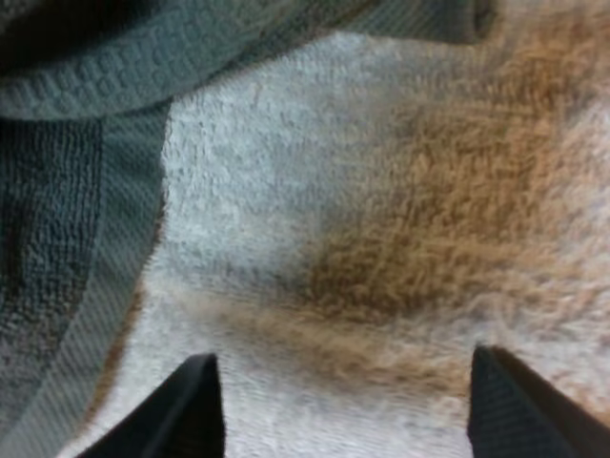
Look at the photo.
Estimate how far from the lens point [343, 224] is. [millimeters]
Around 183 millimeters.
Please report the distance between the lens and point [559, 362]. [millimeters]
Around 177 millimeters.
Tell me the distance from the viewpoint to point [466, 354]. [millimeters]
Around 182 millimeters.
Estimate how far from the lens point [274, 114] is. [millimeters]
Around 182 millimeters.
